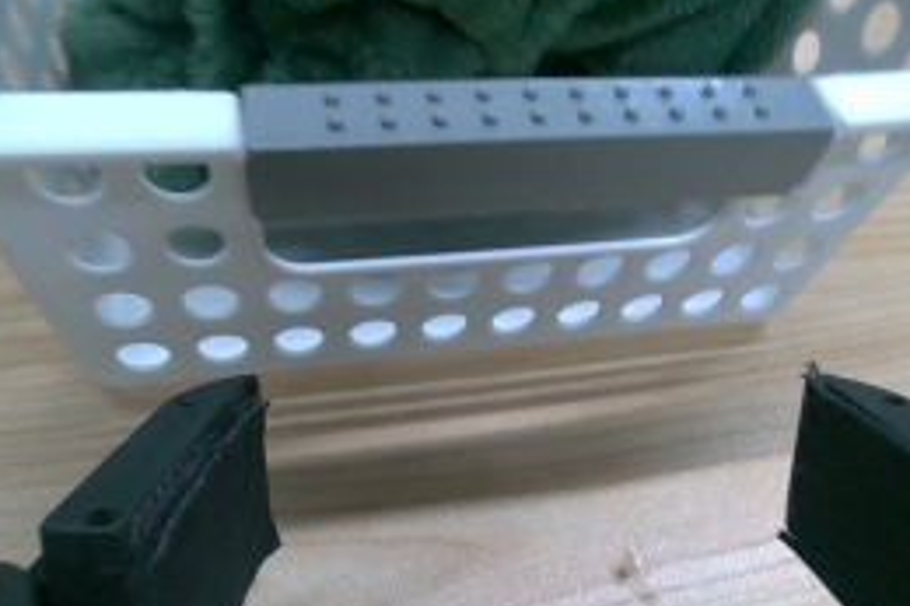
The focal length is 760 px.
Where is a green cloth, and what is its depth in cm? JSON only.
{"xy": [208, 22], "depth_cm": 13.5}
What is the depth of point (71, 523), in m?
0.064
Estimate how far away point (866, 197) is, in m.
0.139
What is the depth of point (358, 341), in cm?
15.0
